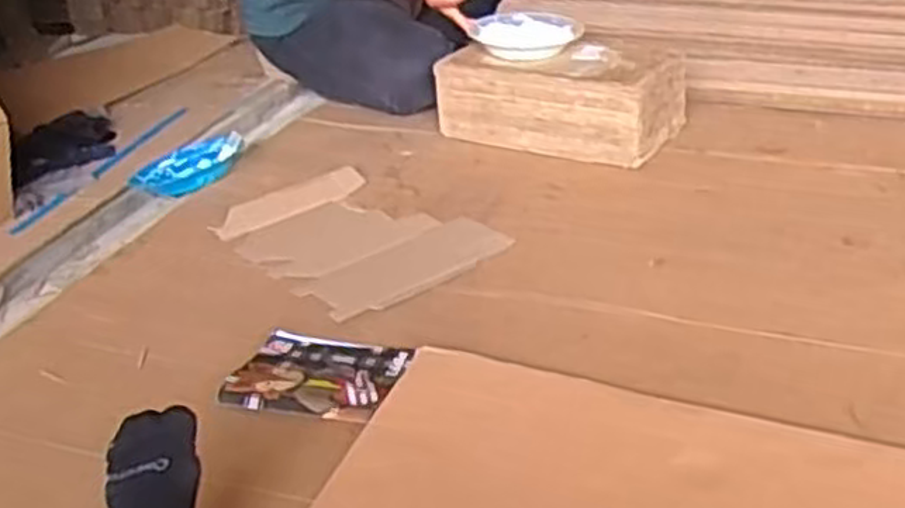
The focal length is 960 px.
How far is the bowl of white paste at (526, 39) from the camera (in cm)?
178.7
